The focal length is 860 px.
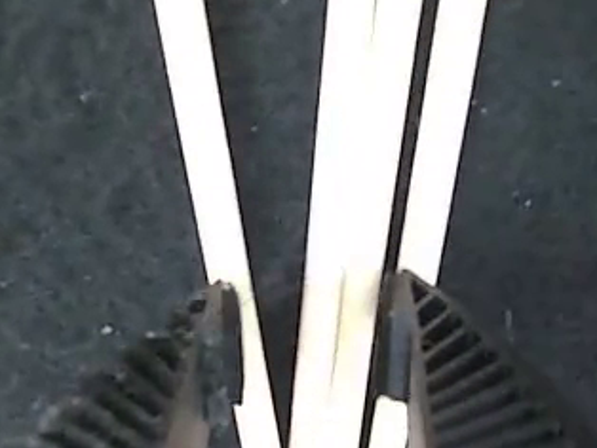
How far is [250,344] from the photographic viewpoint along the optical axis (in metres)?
0.14

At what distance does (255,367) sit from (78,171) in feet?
0.14

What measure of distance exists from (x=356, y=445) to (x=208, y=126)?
6.2 centimetres

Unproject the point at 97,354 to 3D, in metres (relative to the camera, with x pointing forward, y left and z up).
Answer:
(0.139, 0.032, -0.021)

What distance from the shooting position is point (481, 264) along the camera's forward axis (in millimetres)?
132

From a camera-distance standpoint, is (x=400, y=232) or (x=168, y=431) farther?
(x=400, y=232)

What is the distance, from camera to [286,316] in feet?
0.45

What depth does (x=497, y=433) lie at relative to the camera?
0.10 m

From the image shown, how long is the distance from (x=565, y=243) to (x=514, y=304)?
0.041ft

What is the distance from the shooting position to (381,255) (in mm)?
132

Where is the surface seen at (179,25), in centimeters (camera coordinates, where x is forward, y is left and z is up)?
(11.6, 1.6, 2.7)

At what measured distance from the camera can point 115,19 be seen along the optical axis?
116 millimetres

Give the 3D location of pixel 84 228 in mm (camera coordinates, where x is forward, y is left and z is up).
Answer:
(129, 32, -1)

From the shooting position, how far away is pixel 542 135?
0.12 m

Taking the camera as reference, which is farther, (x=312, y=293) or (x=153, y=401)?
(x=312, y=293)

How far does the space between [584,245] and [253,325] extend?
52mm

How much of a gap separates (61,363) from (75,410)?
3.9cm

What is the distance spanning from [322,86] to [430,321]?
0.04m

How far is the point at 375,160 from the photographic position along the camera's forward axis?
12.4 centimetres

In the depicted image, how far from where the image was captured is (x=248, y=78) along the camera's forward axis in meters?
0.12

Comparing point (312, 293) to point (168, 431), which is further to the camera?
point (312, 293)
